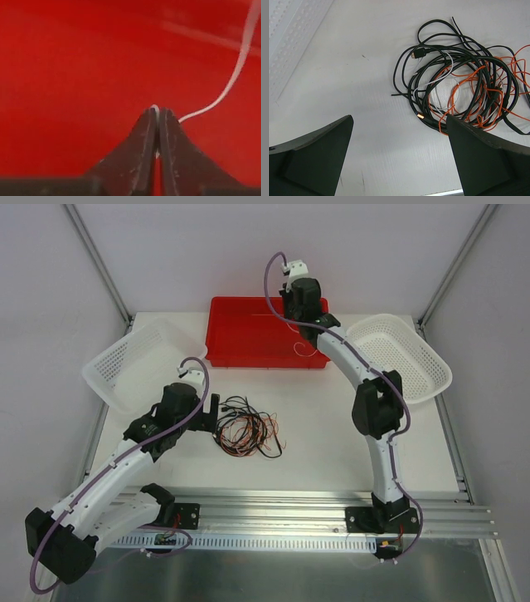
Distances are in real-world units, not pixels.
Point <240, 33> and point <157, 126> sit about 29cm from each other.
From the viewpoint of this photo, point <240, 33> is 39cm away.
The camera is separated from point <157, 126> by 13cm.
From where the picture was taken, point <217, 85> is about 41cm away.
